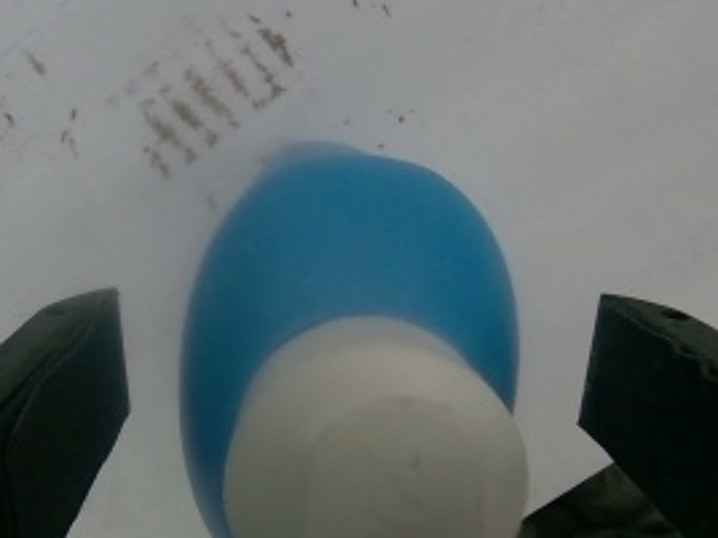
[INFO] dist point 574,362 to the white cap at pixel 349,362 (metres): 0.237
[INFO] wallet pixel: Not in view
